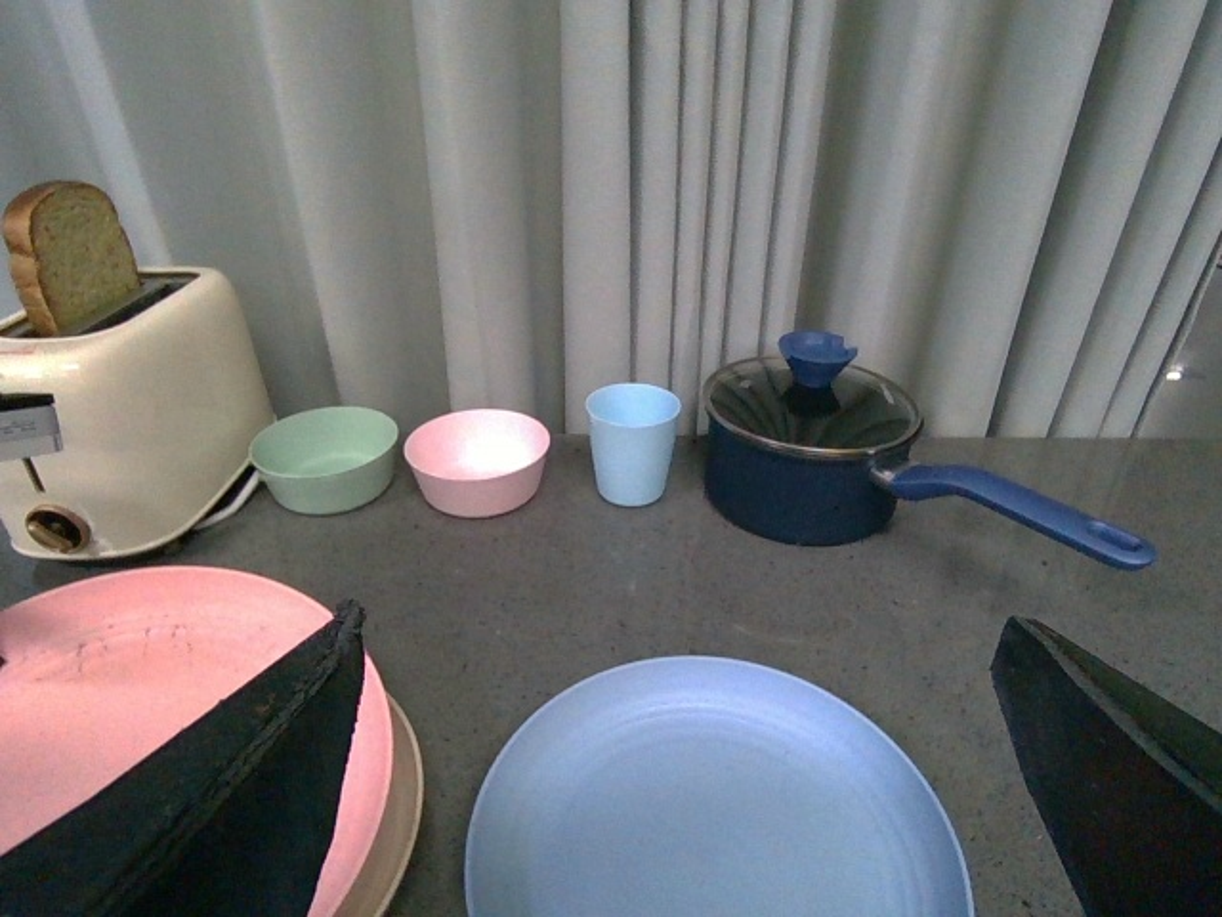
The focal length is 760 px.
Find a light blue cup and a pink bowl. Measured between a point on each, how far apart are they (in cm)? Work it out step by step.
Light blue cup: at (631, 440), depth ≈ 57.7 cm
Pink bowl: at (480, 461), depth ≈ 65.6 cm
Difference across the image ≈ 12.9 cm
Depth difference = 65.6 - 57.7 = 7.9 cm
Total distance = sqrt(difference across the image^2 + depth difference^2) = sqrt(12.9^2 + 7.9^2) = 15.1 cm
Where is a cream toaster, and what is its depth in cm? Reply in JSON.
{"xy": [115, 409], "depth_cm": 48.8}
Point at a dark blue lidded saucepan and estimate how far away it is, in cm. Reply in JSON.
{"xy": [812, 449], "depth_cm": 52.8}
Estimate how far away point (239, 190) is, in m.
0.632
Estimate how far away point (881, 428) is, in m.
0.551
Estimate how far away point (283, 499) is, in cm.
59.6
